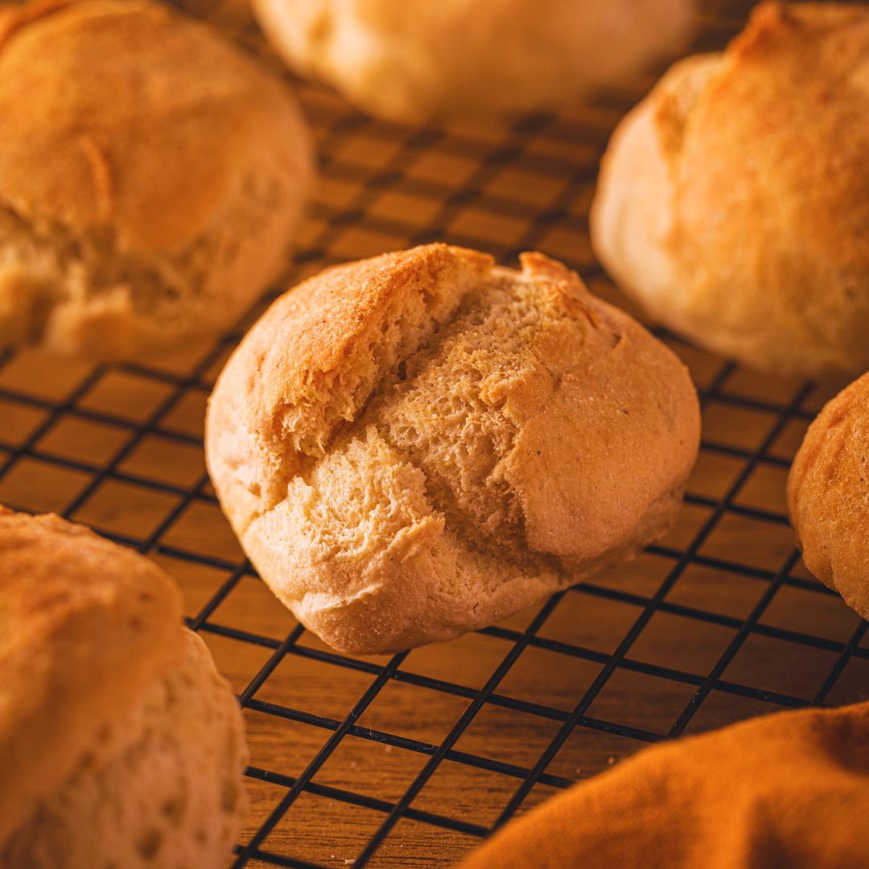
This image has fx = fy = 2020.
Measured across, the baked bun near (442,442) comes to 82 millimetres.
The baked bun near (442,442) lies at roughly 333 millimetres from the camera.
